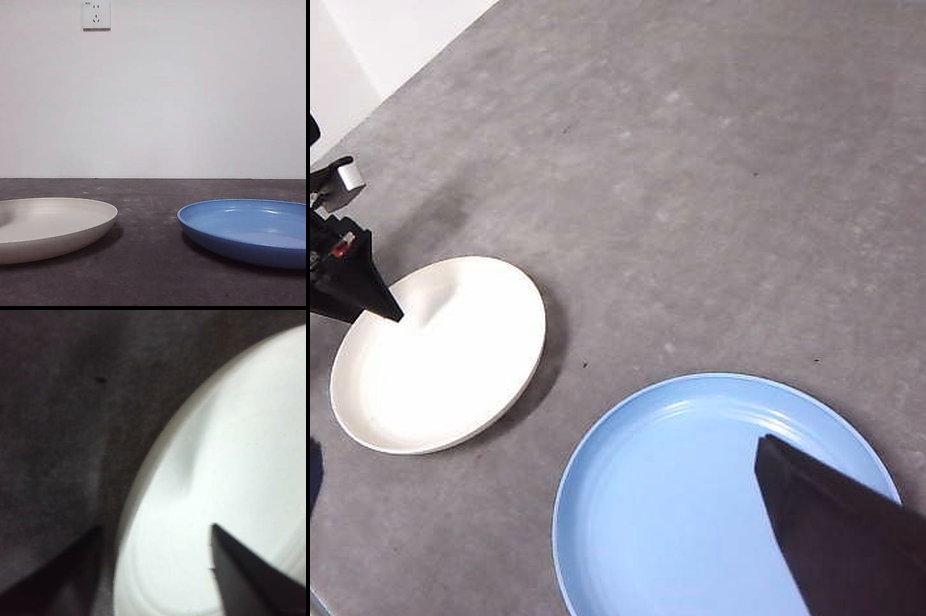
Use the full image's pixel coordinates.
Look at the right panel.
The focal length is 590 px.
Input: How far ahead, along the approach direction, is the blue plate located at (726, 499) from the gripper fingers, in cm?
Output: Around 20.0 centimetres.
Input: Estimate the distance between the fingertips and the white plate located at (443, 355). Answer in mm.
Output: Around 409 millimetres.
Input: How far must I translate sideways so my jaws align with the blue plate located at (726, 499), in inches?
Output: Right 4.6 inches.
